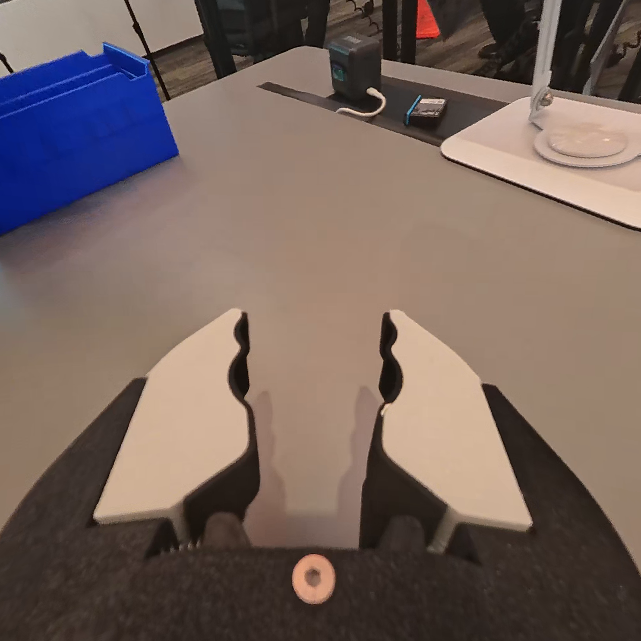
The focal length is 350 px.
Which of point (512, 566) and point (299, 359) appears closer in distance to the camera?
point (512, 566)

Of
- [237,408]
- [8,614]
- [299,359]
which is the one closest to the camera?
[8,614]

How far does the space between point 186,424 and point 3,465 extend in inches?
9.29

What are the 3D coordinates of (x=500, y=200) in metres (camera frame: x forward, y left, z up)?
(0.316, -0.158, 0.105)

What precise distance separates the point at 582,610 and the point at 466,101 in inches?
20.85

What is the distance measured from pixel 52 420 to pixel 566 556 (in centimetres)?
29.0

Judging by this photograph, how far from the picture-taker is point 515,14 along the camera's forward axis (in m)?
1.99

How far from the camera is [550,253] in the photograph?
266 millimetres

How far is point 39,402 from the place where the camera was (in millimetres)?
246

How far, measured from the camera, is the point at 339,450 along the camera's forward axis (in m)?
0.19

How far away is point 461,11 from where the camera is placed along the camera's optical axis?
232.1 centimetres

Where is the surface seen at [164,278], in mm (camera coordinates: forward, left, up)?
(317, 143, 37)

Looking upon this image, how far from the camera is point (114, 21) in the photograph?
12.740 feet

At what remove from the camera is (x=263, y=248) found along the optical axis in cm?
32.4

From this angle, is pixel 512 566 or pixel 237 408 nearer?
pixel 512 566

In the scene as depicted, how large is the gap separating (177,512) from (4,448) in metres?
0.26

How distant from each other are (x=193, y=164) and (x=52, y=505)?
0.48 meters

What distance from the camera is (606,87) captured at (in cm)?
203.8

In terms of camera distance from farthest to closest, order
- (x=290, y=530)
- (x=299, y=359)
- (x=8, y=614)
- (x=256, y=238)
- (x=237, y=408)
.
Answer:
(x=256, y=238) > (x=299, y=359) > (x=290, y=530) > (x=237, y=408) > (x=8, y=614)

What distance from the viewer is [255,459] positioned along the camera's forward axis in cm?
7.2

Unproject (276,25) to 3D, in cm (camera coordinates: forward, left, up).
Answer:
(220.6, 27.4, 177.1)

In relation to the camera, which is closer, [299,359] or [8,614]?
[8,614]

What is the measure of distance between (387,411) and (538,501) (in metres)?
0.03
